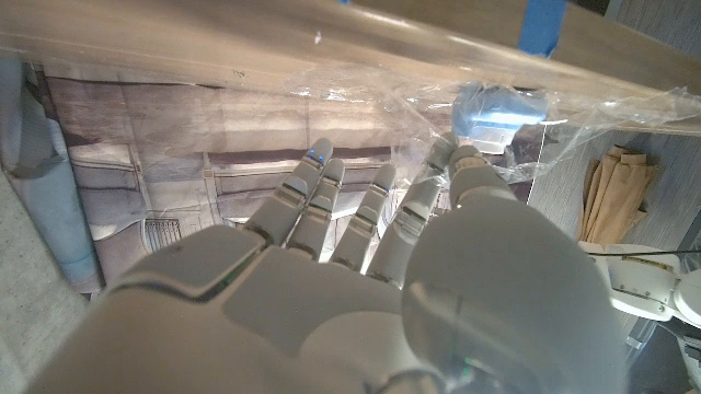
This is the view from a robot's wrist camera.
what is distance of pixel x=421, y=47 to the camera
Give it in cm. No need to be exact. Approximately 11 centimetres.
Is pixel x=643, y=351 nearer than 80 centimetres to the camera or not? No.
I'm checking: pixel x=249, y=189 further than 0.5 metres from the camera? Yes.
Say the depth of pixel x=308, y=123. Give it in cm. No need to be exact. About 78 centimetres.
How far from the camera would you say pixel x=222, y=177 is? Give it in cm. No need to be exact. Somewhere near 74 centimetres.
